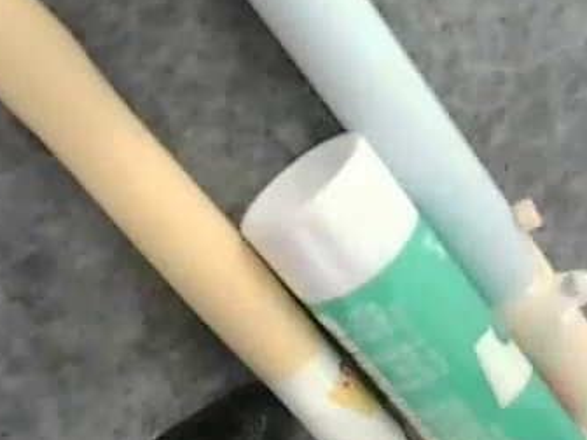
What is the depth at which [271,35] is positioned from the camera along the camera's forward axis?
4.28 inches

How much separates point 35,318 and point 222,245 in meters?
0.028

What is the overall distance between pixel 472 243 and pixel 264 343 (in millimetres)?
32

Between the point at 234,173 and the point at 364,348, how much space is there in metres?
0.030

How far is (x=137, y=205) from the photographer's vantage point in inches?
3.97

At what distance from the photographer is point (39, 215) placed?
0.348 ft

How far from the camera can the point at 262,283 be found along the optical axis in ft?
0.346

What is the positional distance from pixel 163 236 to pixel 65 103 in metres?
0.019

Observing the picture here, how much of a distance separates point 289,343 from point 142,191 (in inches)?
1.09

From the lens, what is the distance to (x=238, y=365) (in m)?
0.117

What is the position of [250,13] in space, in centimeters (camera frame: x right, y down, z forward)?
(-0.6, -2.7, 10.7)

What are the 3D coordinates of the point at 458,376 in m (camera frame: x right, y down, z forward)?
(0.022, 0.021, 0.103)

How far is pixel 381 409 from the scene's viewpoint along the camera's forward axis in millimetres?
112

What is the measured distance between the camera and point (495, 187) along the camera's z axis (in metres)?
0.113

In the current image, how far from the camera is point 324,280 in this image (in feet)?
0.324

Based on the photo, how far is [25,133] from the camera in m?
0.104

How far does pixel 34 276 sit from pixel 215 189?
2.7cm

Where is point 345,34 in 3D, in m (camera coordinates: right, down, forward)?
(0.007, -0.023, 0.101)
